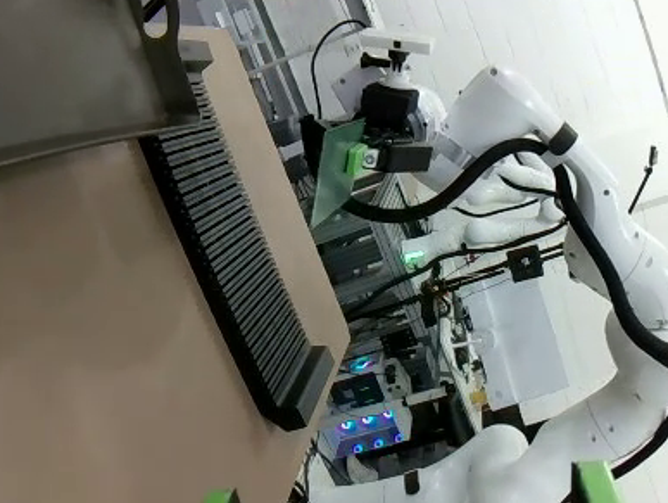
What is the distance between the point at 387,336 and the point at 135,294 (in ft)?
7.330

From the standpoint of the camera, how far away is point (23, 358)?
0.405 m

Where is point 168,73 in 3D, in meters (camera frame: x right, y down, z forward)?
(-0.163, -0.175, 0.586)

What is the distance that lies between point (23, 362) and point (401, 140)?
44.3cm

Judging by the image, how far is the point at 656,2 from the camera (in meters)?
3.528

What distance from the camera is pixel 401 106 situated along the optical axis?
2.145 feet

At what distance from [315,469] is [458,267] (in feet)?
6.078

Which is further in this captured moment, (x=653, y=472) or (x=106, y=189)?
(x=653, y=472)

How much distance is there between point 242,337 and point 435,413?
2548 millimetres

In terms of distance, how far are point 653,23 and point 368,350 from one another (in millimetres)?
2876

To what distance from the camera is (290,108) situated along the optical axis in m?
3.937

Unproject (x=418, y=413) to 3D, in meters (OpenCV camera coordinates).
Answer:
(0.413, 0.797, 2.990)

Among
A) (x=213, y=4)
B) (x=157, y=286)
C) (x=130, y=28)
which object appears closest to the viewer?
(x=130, y=28)

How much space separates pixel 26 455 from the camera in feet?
1.230

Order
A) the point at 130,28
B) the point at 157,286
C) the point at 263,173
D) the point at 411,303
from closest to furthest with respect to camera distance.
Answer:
1. the point at 130,28
2. the point at 157,286
3. the point at 263,173
4. the point at 411,303

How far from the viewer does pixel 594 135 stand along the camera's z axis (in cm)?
395.9

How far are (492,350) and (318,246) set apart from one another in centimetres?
90.6

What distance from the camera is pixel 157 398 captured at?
543 mm

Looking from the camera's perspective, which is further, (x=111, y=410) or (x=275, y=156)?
(x=275, y=156)

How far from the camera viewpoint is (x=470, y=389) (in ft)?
8.696

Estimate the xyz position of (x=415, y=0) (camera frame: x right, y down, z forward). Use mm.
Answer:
(503, -1655, 3882)

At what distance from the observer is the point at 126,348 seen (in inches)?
20.68

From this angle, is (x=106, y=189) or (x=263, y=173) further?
(x=263, y=173)
